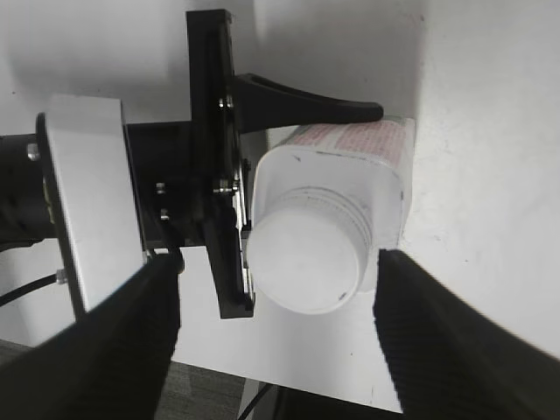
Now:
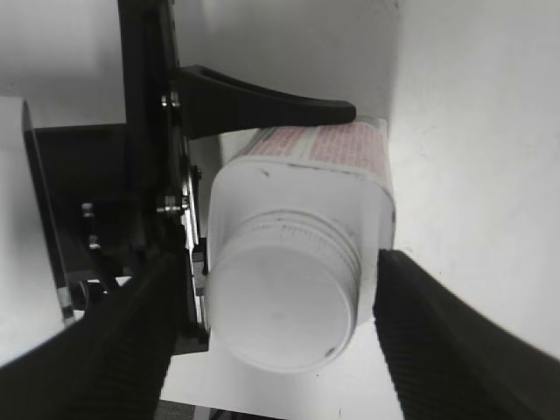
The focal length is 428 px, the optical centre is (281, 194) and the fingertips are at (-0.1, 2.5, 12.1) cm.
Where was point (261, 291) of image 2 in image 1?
[289, 245]
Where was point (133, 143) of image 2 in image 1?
[196, 136]
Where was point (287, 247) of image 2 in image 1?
[310, 213]
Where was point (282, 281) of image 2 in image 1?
[306, 238]
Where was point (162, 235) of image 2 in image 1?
[216, 213]
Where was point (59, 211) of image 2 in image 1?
[140, 189]
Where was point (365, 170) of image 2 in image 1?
[379, 157]
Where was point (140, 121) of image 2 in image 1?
[202, 119]
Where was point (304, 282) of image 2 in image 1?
[322, 239]
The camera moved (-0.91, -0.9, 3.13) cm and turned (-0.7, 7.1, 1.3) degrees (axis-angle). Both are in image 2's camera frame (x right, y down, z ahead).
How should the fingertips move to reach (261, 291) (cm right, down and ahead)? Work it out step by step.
Same point in image 1: (289, 245)
Lens distortion: small
Without the rotation = (289, 245) rotated by (0.7, -7.1, -1.3) degrees = (237, 240)
Shift in y = 240 - 291 = -51 px
Pixels from centre = 240 - 194 = 46 px
Depth = (focal length * move down - pixels from centre * move ahead) / shift = (428 * (-0.9) - 46 * 3.13) / (-51) = (-385.2 - 143.98) / (-51) = -529.18 / (-51) = 10.4 cm
Right of the camera = (x - centre x) * depth / focal length = (261 - 281) * 10.4 / 428 = -0.5 cm
Down from the camera = (y - centre y) * depth / focal length = (291 - 194) * 10.4 / 428 = 2.4 cm
From the fingertips = (right, down, depth) - fingertips = (-0.5, 2.4, 10.4) - (-0.1, 2.5, 12.1) = (-0.4, -0.1, -1.7) cm
Would closing now pinch that exact spot? yes
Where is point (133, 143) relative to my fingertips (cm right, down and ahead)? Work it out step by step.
Same point in image 1: (196, 136)
Lens distortion: small
Without the rotation = (196, 136) rotated by (0.7, -7.1, -1.3) degrees = (138, 131)
Shift in y = 131 - 143 = -12 px
Pixels from centre = 131 - 194 = -63 px
Depth = (focal length * move down - pixels from centre * move ahead) / shift = (428 * (-0.9) - (-63) * 3.13) / (-12) = (-385.2 - (-197.19)) / (-12) = -188.01 / (-12) = 15.7 cm
Right of the camera = (x - centre x) * depth / focal length = (133 - 281) * 15.7 / 428 = -5.4 cm
Down from the camera = (y - centre y) * depth / focal length = (143 - 194) * 15.7 / 428 = -1.9 cm
From the fingertips = (right, down, depth) - fingertips = (-5.4, -1.9, 15.7) - (-0.1, 2.5, 12.1) = (-5.3, -4.4, 3.6) cm
Would closing now pinch that exact spot? no
